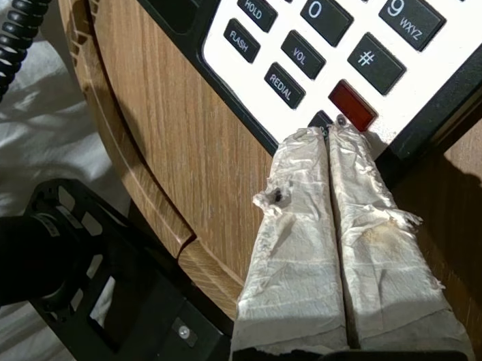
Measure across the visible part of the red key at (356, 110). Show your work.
True size ≈ 1.5 cm
Edges: (334, 87), (370, 125)
Size in the image = sqrt((370 - 334)^2 + (125 - 87)^2) = 52 px
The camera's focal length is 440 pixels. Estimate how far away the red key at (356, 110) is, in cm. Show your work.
Depth = focal length * true size / size in the image = 440 * 1.5 / 52 = 12.7 cm
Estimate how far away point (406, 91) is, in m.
0.12
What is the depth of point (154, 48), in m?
0.22
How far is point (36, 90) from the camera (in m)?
0.44
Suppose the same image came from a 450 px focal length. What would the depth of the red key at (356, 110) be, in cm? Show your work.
Depth = focal length * true size / size in the image = 450 * 1.5 / 52 = 13.0 cm
